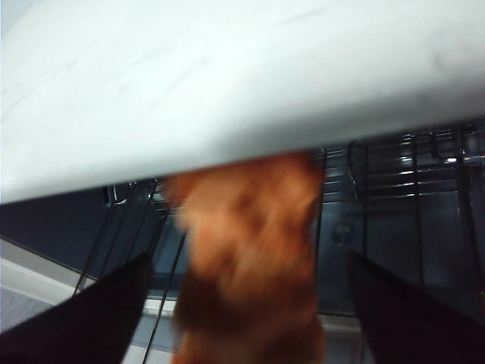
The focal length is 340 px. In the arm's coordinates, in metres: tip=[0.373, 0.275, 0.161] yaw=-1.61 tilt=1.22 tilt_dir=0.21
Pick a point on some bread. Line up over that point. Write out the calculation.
Bread: pixel (249, 227)
Where the gripper would land: (251, 263)
Gap right in the image ≈ 0.017 m
Gap up in the image ≈ -0.007 m (measured parallel to the ground, though from here the point appears above the landing spot)
Image right, in the arm's axes = (cos(yaw), sin(yaw)) = (cos(-1.61), sin(-1.61)) = (-0.039, -0.999)
Image up, in the arm's axes = (-sin(yaw), cos(yaw)) = (0.999, -0.039)
Move = gap right × image right + gap up × image up = 0.017 × (-0.039, -0.999) + (-0.007) × (0.999, -0.039) = (-0.008, -0.017) m
New position = tip + move = (0.373, 0.275) + (-0.008, -0.017) = (0.365, 0.258) m
Distance to move = √((-0.008)² + (-0.017)²) = 0.019 m
Lined up before the move (within 0.02 m)? 0.019 < 0.02, so yes
